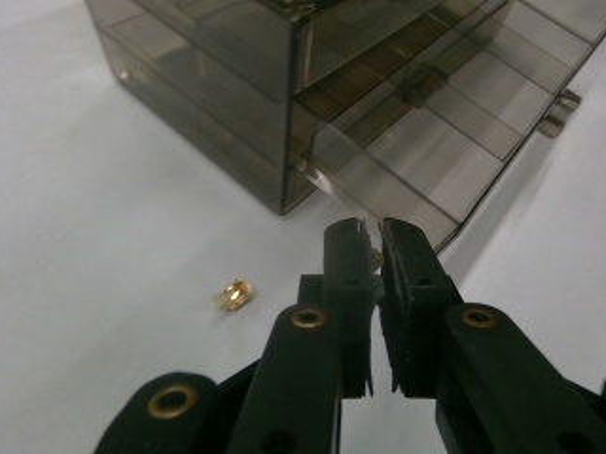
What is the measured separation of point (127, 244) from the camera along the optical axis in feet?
0.61

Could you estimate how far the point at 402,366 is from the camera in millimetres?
76

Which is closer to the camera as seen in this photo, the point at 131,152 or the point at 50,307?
the point at 50,307

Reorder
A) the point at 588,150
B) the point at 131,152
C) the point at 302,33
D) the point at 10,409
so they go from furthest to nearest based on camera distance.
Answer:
1. the point at 588,150
2. the point at 131,152
3. the point at 10,409
4. the point at 302,33

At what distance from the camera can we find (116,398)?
0.15 m

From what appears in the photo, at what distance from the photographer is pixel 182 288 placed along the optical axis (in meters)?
0.18

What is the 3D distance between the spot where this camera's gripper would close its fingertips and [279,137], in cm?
6.7

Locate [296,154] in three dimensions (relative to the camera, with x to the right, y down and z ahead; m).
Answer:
(-0.002, -0.029, 0.167)

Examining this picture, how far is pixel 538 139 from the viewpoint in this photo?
0.822ft

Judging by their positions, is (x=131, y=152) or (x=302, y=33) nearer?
(x=302, y=33)

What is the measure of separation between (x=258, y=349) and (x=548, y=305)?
139mm

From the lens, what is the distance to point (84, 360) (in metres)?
0.16

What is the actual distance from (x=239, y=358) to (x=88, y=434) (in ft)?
0.19

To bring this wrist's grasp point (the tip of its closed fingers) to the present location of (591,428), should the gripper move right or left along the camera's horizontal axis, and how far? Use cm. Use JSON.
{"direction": "right", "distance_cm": 1.7}

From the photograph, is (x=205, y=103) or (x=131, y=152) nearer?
(x=205, y=103)

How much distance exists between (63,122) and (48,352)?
120mm

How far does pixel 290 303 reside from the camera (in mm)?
179

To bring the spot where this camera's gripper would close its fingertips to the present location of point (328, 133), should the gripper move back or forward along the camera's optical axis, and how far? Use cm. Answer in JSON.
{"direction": "forward", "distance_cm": 4.1}

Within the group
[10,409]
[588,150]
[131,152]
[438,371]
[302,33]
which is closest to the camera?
[438,371]

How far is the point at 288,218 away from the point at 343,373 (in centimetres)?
13.1

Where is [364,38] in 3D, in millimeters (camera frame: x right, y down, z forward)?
(23, -71, 152)

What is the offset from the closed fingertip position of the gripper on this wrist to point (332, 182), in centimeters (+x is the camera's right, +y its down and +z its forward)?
(-0.5, -2.6, 5.8)

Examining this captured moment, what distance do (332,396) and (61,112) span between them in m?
0.23

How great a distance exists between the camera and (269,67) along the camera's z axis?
0.14m

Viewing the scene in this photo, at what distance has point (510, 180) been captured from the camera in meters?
0.23

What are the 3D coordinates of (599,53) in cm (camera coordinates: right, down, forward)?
(23.7, -13.9, 31.0)

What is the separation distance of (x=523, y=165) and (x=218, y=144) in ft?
0.58
